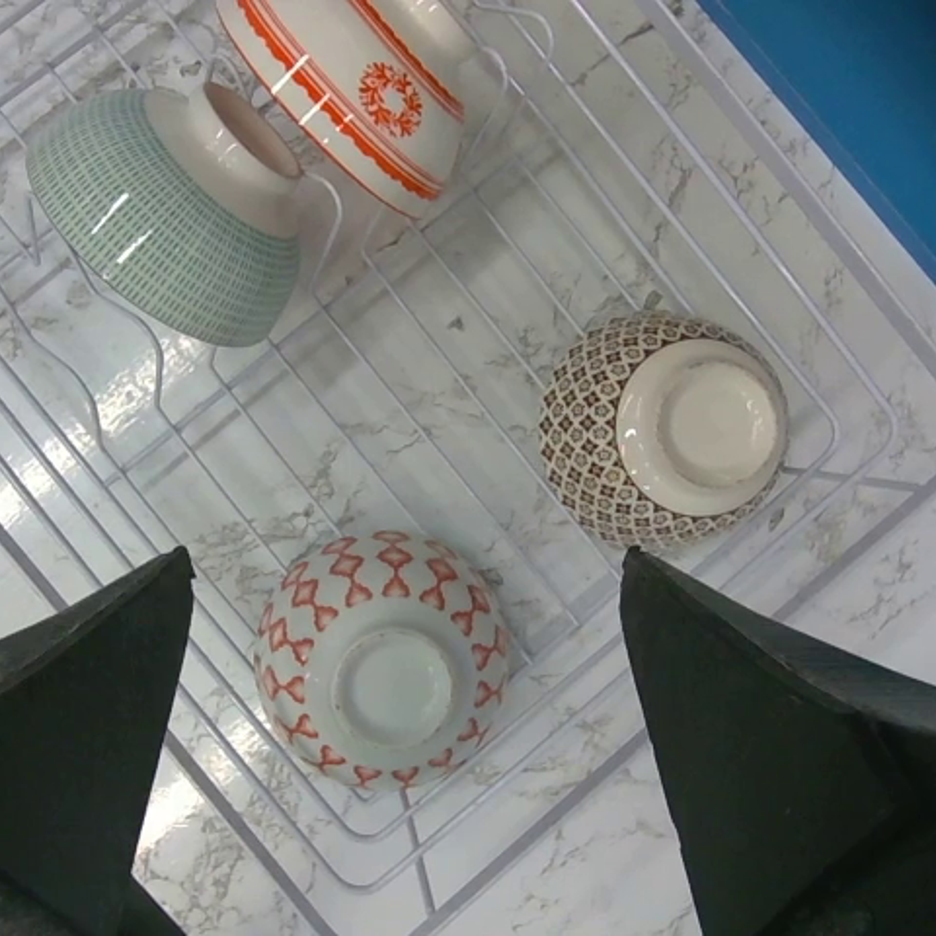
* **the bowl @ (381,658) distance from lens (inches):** 11.7
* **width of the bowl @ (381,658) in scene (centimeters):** 10.7
